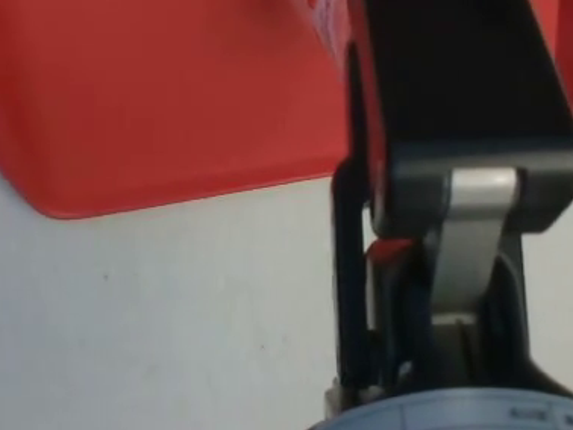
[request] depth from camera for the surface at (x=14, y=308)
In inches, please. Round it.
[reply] 24
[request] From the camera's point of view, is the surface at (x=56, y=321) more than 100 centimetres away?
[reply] nope
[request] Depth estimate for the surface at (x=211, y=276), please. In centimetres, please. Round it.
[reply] 62
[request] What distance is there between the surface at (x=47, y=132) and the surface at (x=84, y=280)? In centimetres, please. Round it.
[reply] 11
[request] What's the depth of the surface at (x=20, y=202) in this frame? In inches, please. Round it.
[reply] 22
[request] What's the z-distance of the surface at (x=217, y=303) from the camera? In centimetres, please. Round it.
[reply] 63
